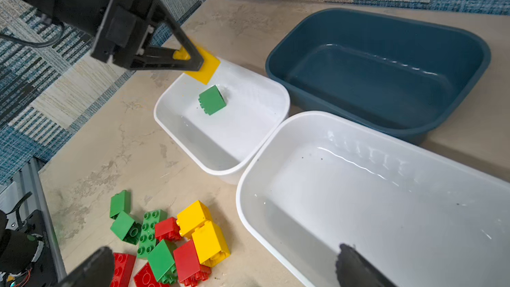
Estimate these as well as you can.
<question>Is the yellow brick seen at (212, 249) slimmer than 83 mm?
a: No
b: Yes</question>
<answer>b: Yes</answer>
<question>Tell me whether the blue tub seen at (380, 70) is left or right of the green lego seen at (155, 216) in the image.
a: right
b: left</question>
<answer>a: right</answer>
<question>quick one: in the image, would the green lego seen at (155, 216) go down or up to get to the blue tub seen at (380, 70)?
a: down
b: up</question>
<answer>b: up</answer>
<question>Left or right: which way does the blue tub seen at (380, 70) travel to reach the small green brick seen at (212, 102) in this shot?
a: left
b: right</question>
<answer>a: left</answer>
